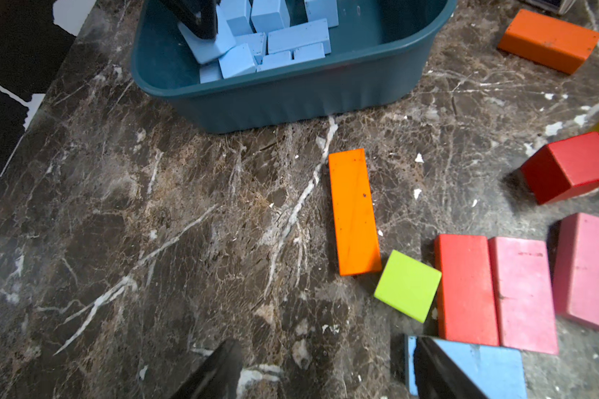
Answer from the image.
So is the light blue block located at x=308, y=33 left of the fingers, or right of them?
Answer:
Should be left.
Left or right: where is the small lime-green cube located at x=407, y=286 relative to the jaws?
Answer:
Looks like right.
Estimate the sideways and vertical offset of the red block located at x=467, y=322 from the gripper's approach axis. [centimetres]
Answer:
The in-plane displacement from the gripper axis to the red block located at x=467, y=322 amounts to 8.5 cm to the right and 3.2 cm down.
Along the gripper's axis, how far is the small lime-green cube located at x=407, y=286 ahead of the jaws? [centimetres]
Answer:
4.5 cm ahead.
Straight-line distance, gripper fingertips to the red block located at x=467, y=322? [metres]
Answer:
Around 0.099 m to the red block located at x=467, y=322.
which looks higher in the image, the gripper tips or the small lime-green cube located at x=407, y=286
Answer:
The small lime-green cube located at x=407, y=286 is higher in the image.
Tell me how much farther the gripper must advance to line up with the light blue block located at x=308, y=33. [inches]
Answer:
8.6 in in the pointing direction.
